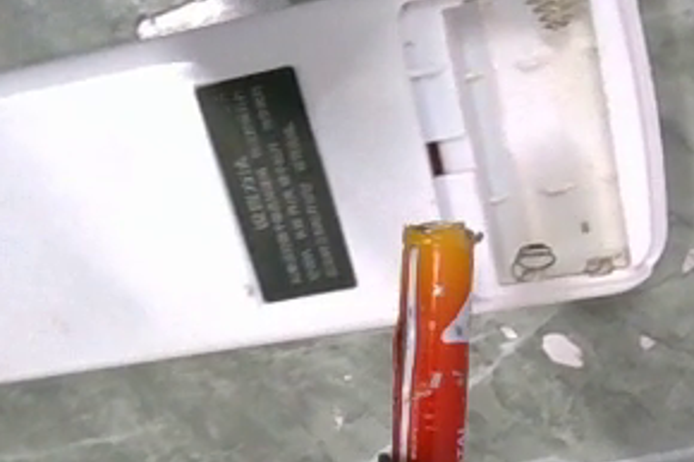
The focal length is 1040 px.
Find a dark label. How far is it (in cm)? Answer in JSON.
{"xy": [257, 116], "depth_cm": 16.4}
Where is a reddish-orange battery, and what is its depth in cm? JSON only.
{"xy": [431, 333], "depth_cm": 14.3}
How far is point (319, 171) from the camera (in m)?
0.166
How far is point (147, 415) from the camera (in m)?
0.211
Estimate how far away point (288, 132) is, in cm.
16.4
